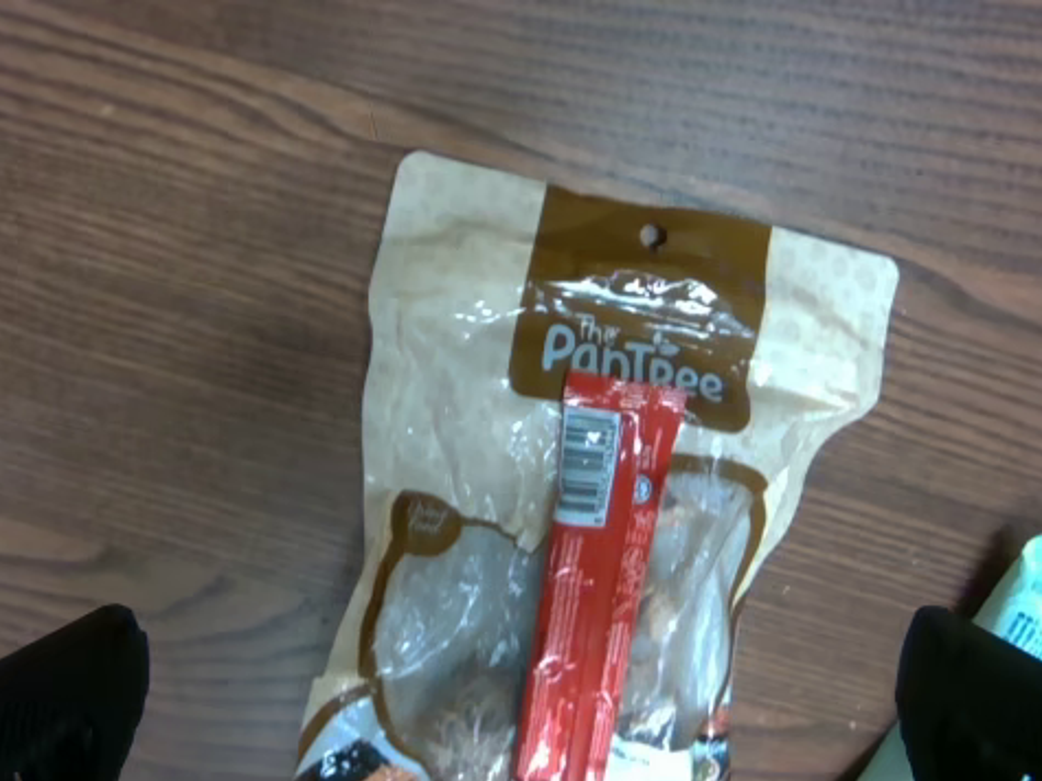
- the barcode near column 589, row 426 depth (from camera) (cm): 20
